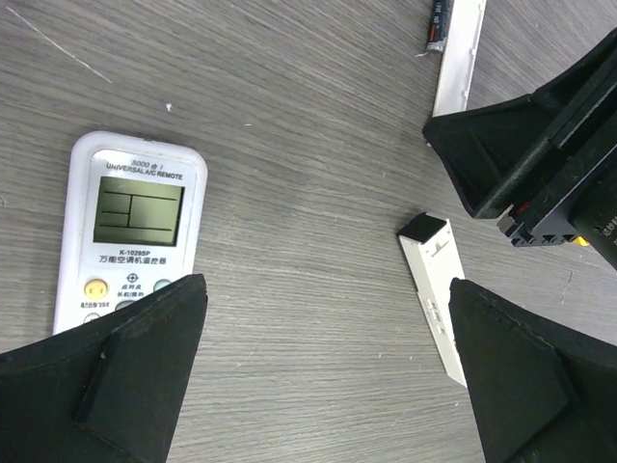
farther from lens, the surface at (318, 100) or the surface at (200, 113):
surface at (318, 100)
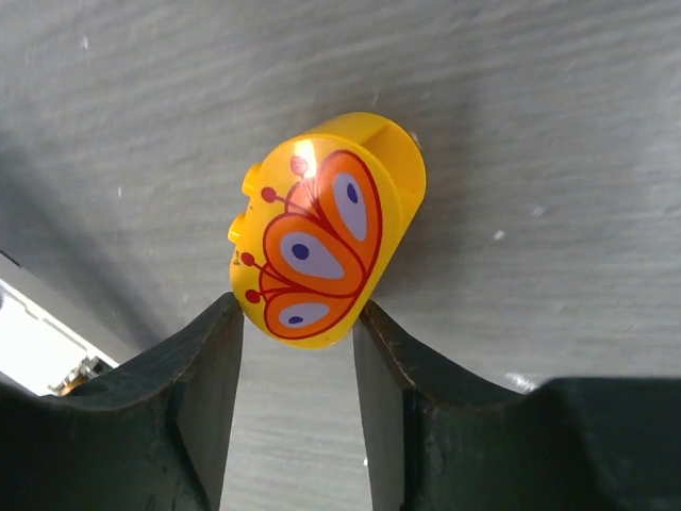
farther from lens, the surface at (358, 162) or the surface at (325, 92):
surface at (325, 92)
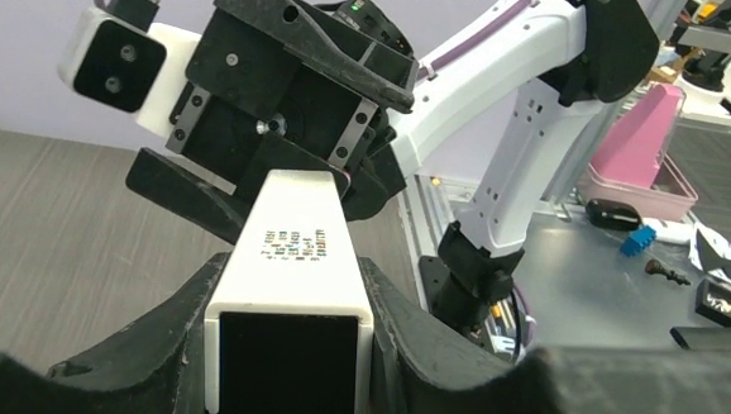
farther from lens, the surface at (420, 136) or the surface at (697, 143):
surface at (697, 143)
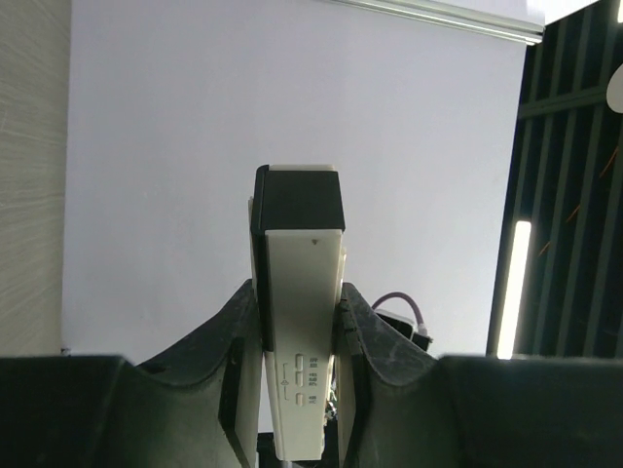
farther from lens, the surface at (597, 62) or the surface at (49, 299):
surface at (597, 62)
